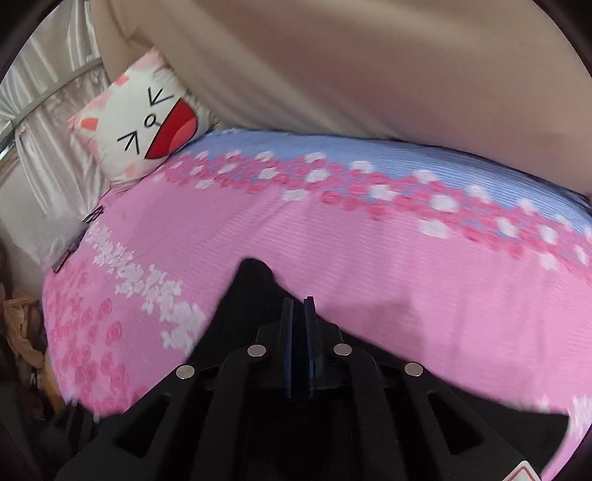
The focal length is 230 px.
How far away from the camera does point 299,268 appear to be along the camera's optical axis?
0.24 meters

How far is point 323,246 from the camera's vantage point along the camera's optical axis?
25.6cm

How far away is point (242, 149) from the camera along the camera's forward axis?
47.8 cm

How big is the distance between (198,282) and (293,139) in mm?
364

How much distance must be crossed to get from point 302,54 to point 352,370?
401 mm

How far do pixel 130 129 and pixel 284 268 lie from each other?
0.57 m

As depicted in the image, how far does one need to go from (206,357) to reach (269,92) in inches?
18.33

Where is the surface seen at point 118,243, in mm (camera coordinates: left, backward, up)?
(342, -342, 11)

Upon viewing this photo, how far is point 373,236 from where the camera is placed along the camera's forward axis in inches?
9.95

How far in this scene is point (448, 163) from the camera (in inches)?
12.35

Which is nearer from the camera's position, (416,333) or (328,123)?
(416,333)

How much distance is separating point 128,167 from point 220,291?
0.53m

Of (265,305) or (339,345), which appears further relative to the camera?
(265,305)

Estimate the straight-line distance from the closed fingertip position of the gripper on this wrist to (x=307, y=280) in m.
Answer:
0.10

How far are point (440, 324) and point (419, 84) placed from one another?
300 mm

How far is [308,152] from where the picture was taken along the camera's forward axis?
0.41 m

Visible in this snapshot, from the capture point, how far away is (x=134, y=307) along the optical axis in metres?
0.24

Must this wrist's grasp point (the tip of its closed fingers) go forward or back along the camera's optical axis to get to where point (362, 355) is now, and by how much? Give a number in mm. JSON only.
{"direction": "back", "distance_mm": 58}

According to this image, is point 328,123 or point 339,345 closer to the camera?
point 339,345

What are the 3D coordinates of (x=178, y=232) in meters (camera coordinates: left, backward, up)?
(0.183, -0.322, 0.027)

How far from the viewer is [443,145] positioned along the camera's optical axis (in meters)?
0.32

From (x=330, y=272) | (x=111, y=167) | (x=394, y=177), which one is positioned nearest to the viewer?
(x=330, y=272)

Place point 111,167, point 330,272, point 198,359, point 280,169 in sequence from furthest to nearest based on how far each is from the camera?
point 111,167 > point 280,169 > point 330,272 > point 198,359

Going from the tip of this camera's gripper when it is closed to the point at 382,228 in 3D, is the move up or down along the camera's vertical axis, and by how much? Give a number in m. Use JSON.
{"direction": "up", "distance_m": 0.061}

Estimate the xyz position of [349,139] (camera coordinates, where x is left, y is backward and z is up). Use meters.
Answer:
(-0.104, -0.416, 0.220)

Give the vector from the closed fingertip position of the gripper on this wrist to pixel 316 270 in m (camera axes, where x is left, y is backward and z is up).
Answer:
(-0.019, -0.107, 0.015)

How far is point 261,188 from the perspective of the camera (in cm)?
35.5
